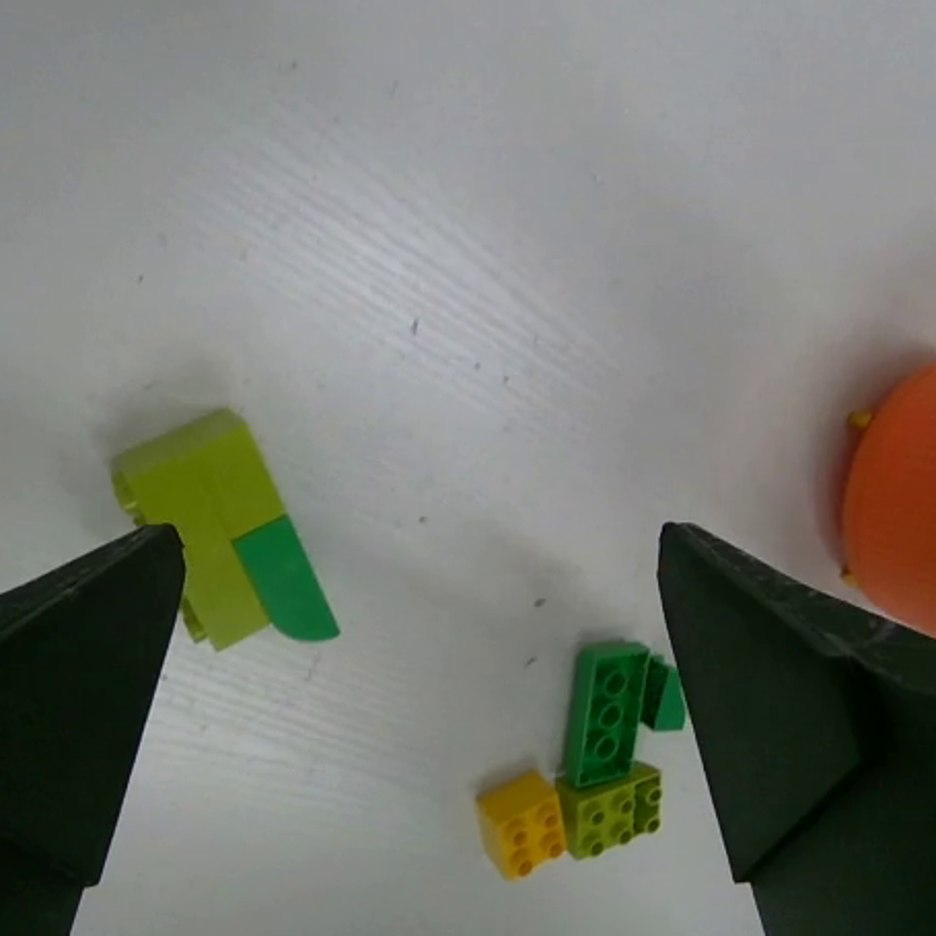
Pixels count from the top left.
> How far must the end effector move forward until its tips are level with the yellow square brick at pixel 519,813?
about 0.6 inches
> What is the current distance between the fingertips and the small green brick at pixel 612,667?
about 9.3 inches
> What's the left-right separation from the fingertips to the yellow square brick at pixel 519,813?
right 1.5 inches
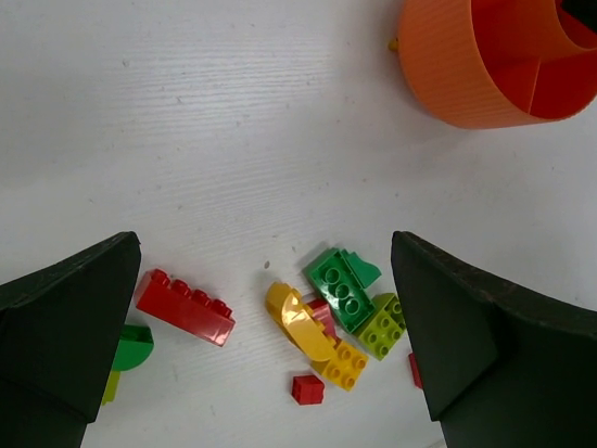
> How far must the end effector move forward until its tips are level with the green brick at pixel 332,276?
about 3.1 inches
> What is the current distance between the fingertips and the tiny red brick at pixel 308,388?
about 8.6 inches
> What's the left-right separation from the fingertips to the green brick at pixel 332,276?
right 1.9 inches
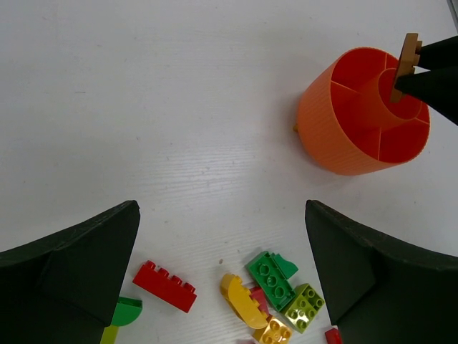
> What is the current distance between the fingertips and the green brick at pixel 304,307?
about 9.4 inches
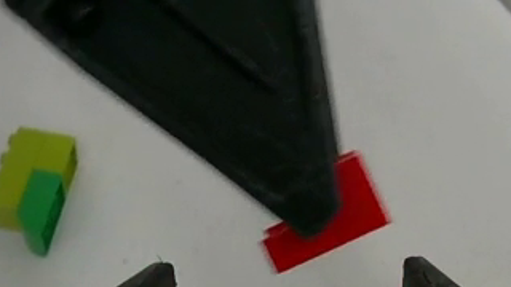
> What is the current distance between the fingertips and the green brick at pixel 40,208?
about 11.8 inches
